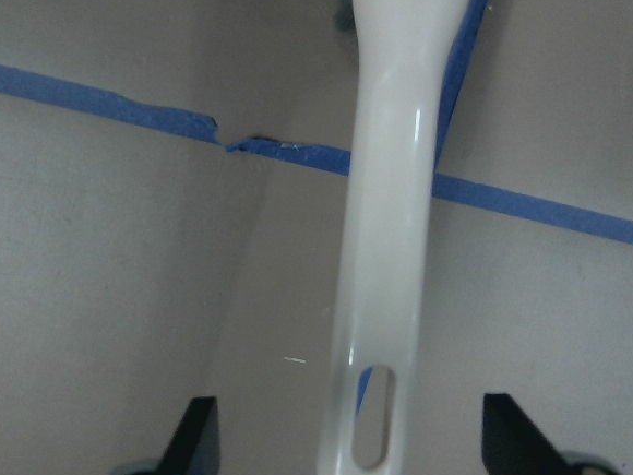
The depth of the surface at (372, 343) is 14 centimeters.
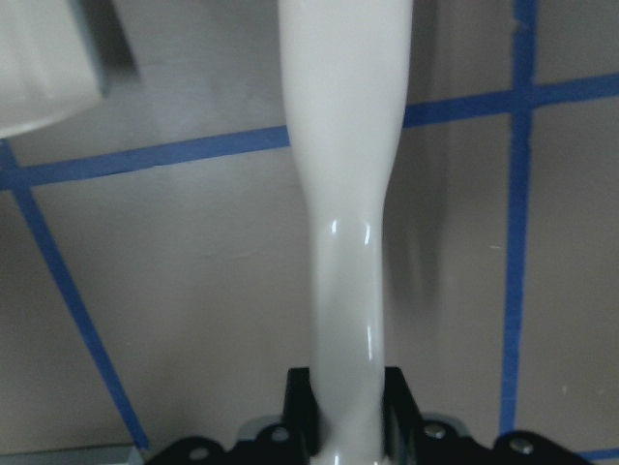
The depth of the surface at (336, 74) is 12 centimeters.
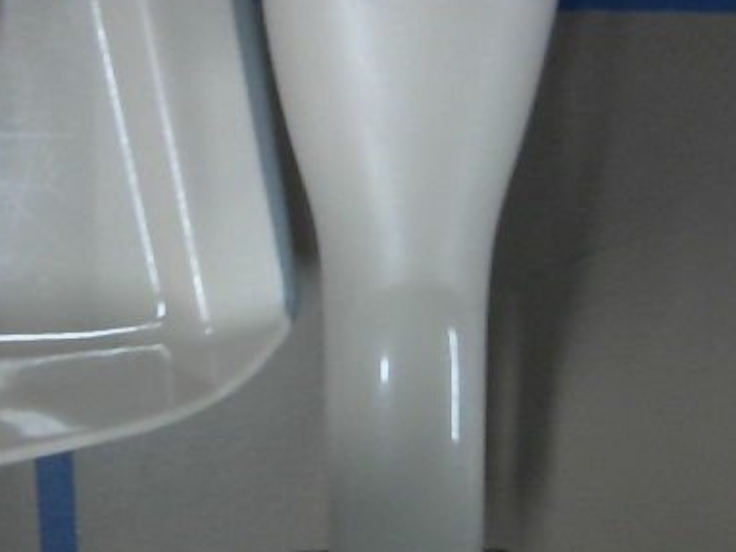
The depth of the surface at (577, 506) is 24 centimeters.
